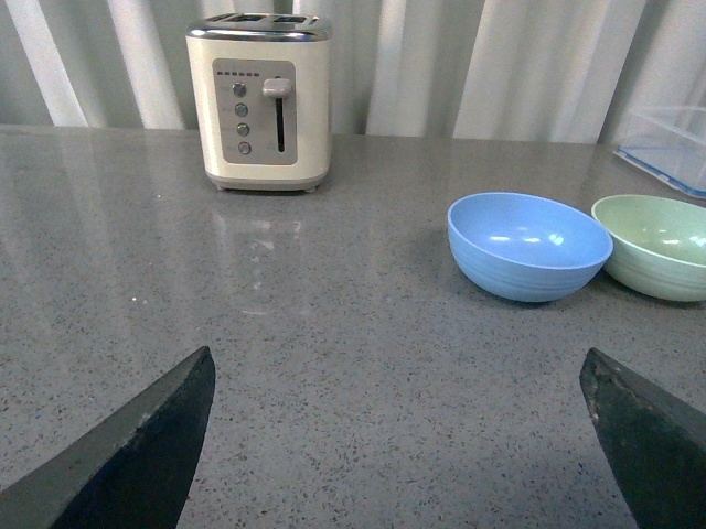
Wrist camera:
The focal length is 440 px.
How far forward must the end effector still travel before its fingertips draw even with the cream-coloured boxy appliance @ (260, 66) in inches? -> 16.4 inches
How far does the cream-coloured boxy appliance @ (260, 66) sit to either side of the jaws in inches? -> 4.0 inches to the left
